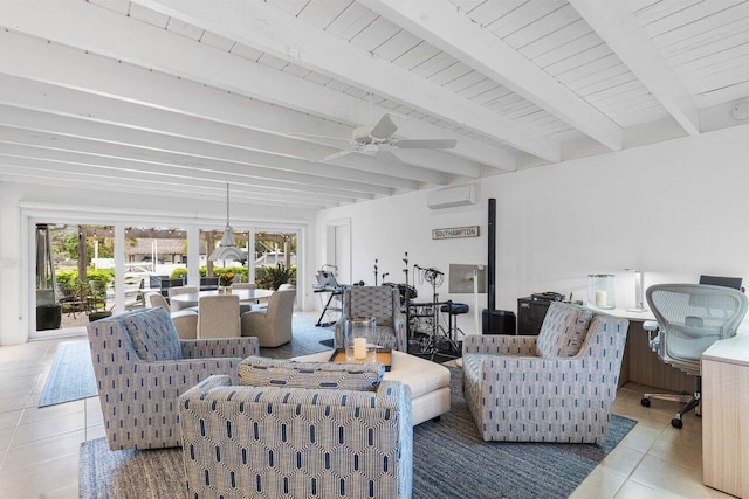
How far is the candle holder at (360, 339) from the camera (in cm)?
264.6
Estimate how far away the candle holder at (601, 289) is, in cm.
369.9
